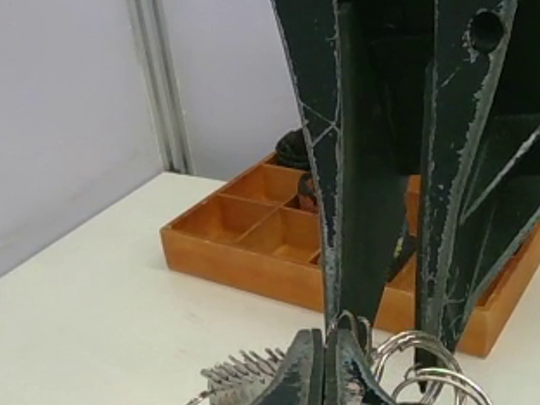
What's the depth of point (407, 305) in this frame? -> Around 58.5 cm
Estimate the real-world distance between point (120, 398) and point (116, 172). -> Around 42.9 cm
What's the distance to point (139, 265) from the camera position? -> Around 73.9 cm
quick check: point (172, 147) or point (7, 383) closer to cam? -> Point (7, 383)
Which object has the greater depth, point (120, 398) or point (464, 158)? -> Point (120, 398)
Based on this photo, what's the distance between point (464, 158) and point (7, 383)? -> Around 53.7 cm
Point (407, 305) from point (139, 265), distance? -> Around 30.4 cm
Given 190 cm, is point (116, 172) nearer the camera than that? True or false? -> True
